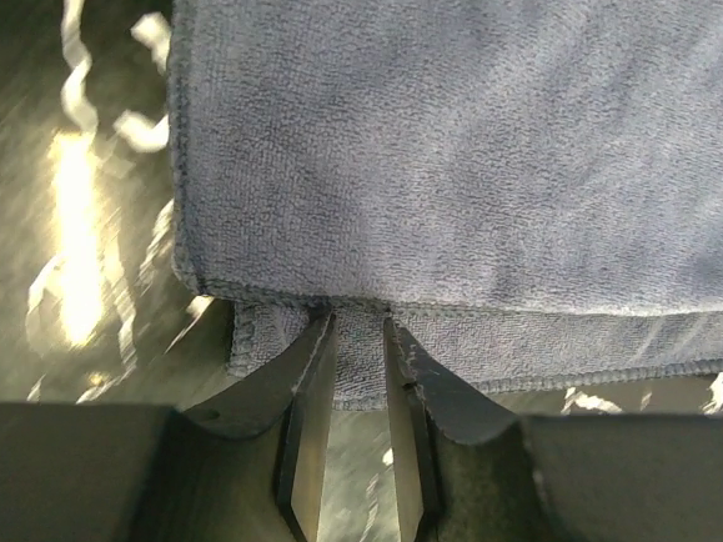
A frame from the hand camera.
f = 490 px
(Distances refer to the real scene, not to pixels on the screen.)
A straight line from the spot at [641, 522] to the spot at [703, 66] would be 18.7 centimeters long.
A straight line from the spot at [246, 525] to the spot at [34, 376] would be 10.3 centimeters long.
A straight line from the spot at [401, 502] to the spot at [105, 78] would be 12.1 centimeters long.
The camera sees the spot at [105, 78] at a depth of 11.5 centimeters.
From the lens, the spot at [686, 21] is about 15.6 centimeters away.
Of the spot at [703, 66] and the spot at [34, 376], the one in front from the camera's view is the spot at [34, 376].
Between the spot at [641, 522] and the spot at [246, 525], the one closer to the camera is the spot at [641, 522].
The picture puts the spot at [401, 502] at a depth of 10.8 centimeters.
